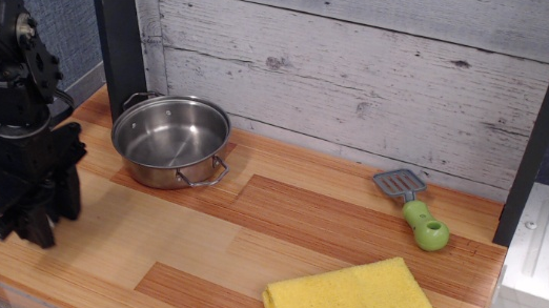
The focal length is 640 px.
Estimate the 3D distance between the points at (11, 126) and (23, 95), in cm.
2.9
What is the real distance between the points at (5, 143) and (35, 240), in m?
0.09
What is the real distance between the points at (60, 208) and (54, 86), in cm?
12.1
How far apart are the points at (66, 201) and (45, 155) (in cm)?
6.3
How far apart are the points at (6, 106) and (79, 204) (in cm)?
12.0
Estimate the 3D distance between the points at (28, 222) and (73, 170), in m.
0.05
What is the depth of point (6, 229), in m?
0.44
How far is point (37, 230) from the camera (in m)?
0.45
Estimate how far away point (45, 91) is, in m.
0.40
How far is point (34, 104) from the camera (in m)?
0.40
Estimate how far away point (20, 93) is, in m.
0.38
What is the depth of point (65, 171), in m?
0.47
